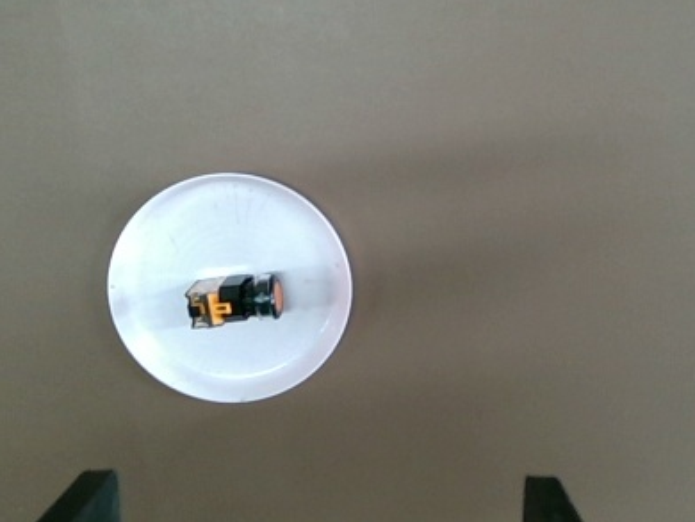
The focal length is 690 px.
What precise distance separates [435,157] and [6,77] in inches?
12.61

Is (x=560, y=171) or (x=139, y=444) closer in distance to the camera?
(x=560, y=171)

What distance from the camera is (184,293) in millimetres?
549

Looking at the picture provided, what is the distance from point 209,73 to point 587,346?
380mm

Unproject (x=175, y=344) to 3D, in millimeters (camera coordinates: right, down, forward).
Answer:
(-137, 67, 559)

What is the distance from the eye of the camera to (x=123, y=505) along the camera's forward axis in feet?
1.959

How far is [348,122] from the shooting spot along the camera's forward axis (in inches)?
20.56

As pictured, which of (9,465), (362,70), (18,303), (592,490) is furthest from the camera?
(592,490)

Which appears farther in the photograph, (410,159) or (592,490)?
(592,490)

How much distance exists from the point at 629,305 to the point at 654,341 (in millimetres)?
42

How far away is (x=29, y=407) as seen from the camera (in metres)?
0.569

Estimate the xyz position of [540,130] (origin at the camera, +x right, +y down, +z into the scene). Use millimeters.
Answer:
(152, -102, 533)

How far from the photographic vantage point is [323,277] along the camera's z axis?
550 mm

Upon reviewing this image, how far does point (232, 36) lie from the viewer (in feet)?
1.643

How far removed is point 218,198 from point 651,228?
0.352 metres

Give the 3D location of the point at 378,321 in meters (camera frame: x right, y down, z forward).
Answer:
(0.026, 0.049, 0.567)

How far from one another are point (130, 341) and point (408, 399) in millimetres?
231

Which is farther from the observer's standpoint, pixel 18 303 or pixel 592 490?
pixel 592 490

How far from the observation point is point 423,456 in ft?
1.978

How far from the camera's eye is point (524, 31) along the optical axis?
0.511 metres

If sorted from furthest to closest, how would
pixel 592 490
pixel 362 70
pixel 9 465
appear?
pixel 592 490 > pixel 9 465 > pixel 362 70

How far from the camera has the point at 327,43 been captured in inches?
19.92

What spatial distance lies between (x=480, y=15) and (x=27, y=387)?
46.0 cm
